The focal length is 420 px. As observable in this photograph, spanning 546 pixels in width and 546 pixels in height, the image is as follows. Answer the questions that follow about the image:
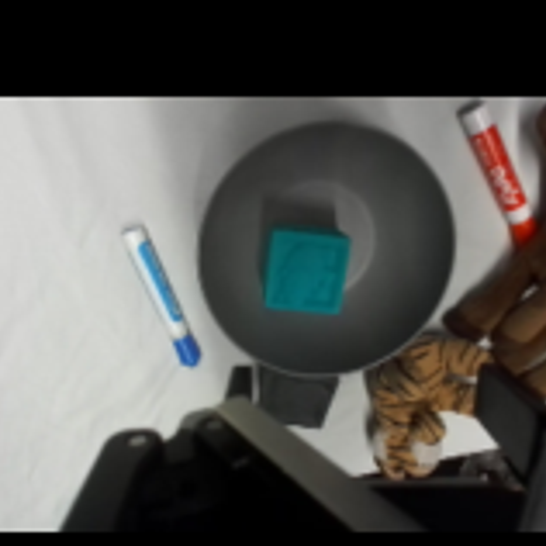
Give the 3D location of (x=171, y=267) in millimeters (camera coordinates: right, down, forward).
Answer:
(-83, -4, 343)

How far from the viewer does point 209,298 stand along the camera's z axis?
290 mm

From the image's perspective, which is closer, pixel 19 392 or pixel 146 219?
pixel 146 219

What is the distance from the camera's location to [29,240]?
1.103ft

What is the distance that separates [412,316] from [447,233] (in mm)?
65

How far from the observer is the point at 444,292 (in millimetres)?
294

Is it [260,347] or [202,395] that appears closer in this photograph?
[260,347]

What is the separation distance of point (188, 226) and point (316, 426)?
0.19 metres

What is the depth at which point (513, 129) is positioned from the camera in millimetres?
323

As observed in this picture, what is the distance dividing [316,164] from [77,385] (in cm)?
27.8

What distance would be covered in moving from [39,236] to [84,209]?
0.04m

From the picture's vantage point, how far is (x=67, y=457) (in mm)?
386

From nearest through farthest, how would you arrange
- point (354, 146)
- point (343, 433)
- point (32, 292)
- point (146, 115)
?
point (354, 146) → point (146, 115) → point (32, 292) → point (343, 433)

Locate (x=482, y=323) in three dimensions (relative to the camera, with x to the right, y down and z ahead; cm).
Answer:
(17.4, 4.2, 34.2)

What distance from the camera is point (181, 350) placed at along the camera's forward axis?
0.35m

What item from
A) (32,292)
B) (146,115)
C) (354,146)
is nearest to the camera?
(354,146)

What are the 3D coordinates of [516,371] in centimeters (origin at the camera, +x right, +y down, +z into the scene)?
(21.0, 8.5, 34.9)

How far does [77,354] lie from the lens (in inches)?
14.20

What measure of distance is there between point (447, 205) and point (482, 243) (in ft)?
0.29

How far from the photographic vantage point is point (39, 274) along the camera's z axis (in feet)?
1.12

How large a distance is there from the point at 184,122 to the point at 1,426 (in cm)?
31.7

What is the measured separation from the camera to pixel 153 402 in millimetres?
374

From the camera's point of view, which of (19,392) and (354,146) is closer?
(354,146)
